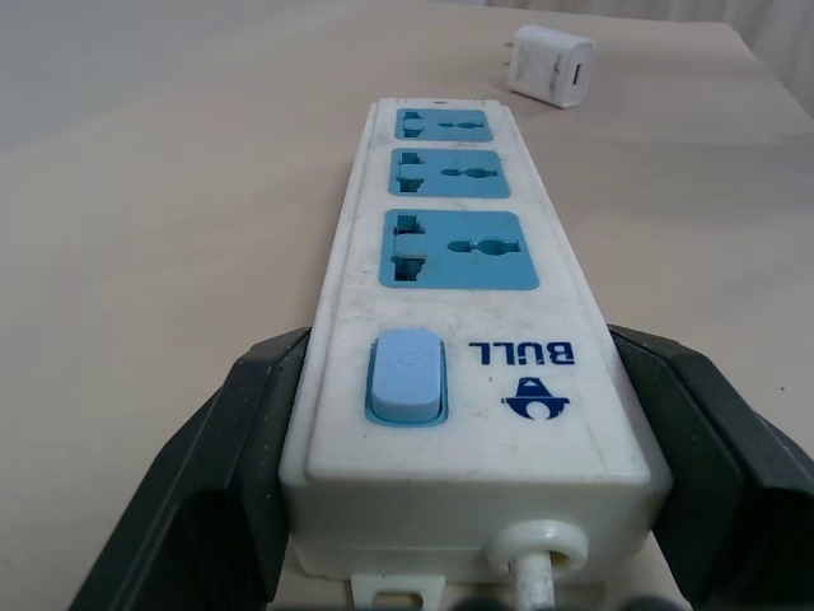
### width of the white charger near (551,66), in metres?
0.046 metres

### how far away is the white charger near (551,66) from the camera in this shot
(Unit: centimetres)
27.4 centimetres

